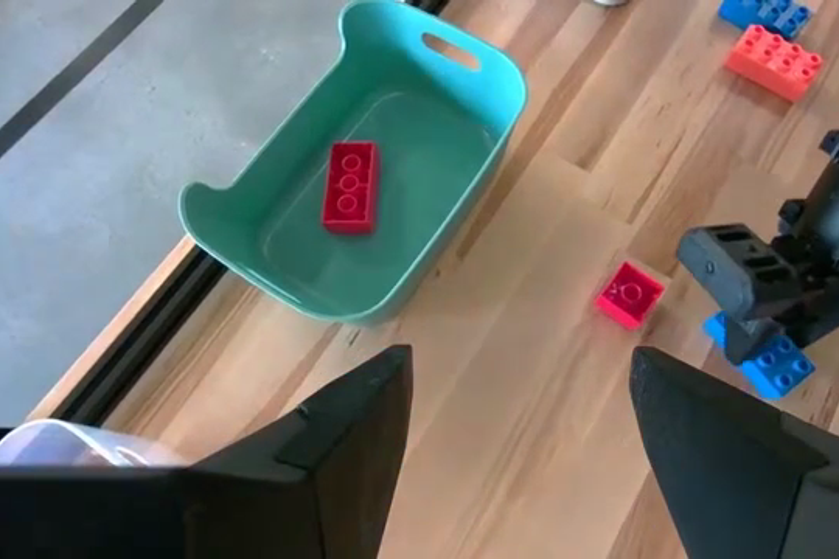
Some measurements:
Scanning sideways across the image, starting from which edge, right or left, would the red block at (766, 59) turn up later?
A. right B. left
B.

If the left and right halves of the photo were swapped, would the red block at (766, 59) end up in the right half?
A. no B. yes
A.

